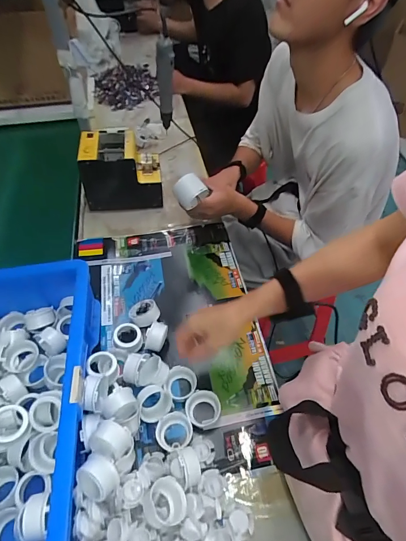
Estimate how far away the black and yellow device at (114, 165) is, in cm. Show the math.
Edges: (78, 170), (160, 170)
Actual size ≈ 19.9 cm
Size in pixels = 160 − 78 = 82 px
Focal length ≈ 340 px
Distance from the camera = focal length × actual size / size in pixels = 340 × 19.9 / 82 = 82.5 cm
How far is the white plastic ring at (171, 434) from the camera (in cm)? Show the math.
Edges: (173, 411), (173, 450)
Actual size ≈ 6.1 cm
Size in pixels = 450 − 411 = 39 px
Distance from the camera = focal length × actual size / size in pixels = 340 × 6.1 / 39 = 53.2 cm
